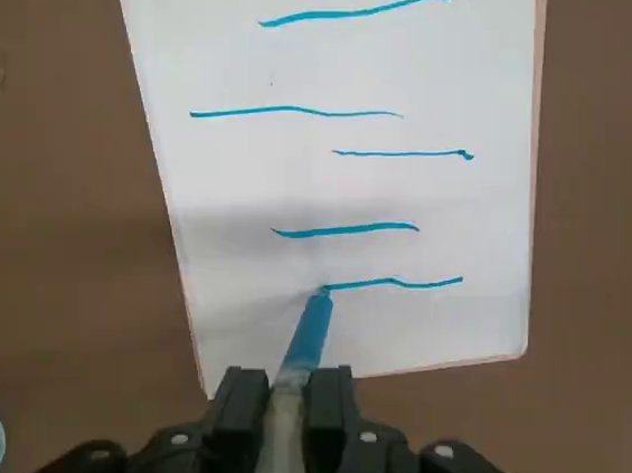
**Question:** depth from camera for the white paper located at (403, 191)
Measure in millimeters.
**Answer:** That's 259 millimeters.

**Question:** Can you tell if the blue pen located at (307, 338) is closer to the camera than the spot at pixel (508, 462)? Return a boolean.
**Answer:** True

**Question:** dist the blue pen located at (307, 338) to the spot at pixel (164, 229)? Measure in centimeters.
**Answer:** Straight line: 11.5 centimeters.

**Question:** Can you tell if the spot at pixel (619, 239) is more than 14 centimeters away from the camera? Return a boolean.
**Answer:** True

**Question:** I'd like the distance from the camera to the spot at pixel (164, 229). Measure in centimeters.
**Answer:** About 25.2 centimeters.

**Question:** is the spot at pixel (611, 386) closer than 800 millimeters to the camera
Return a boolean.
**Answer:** True

